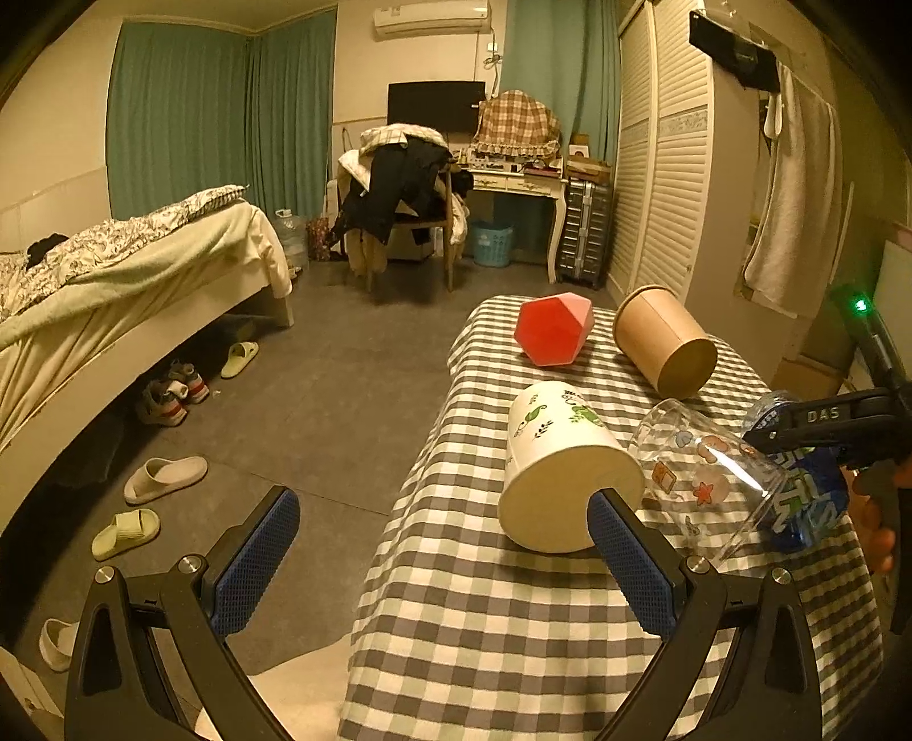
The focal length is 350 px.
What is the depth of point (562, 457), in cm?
13.6
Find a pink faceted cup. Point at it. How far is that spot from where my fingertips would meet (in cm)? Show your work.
Where the fingertips would meet: at (442, 481), depth ≈ 13.1 cm
Pink faceted cup: at (553, 328), depth ≈ 29.8 cm
Ahead = object depth - fingertip depth = 29.8 - 13.1 = 16.7 cm
Right of the fingertips ≈ 9.8 cm
Down from the fingertips ≈ -9.0 cm
Total distance = √(ahead² + right² + down²) = √(16.7² + 9.8² + (-9.0)²) = 21.4 cm
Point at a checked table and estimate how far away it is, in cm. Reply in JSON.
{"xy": [513, 627], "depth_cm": 13.1}
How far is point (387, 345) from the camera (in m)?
1.41
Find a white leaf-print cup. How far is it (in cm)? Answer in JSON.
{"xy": [559, 456], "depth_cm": 13.6}
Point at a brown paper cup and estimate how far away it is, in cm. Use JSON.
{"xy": [664, 341], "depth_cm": 25.7}
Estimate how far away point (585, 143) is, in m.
1.89
